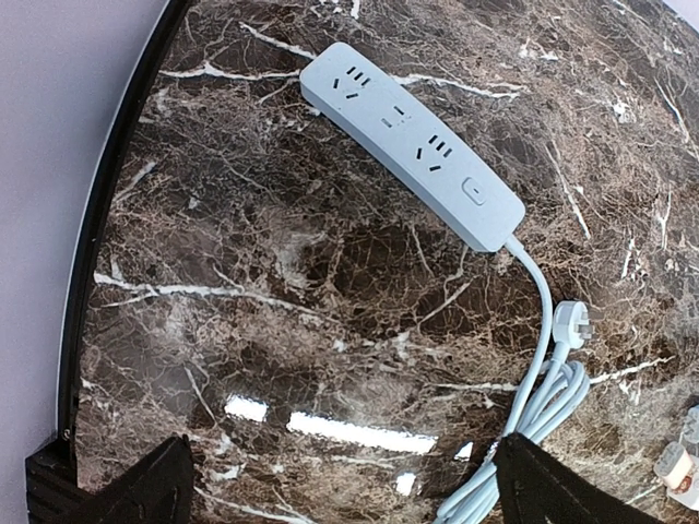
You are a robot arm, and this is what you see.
the white power strip at (406, 137) side relative to gripper (left/right): Right.
TCP to the white power strip at (406, 137) along tool axis: 175 mm.
wrist-cam vertical offset from the gripper's centerline to the white power strip at (406, 137): Up by 68 mm.
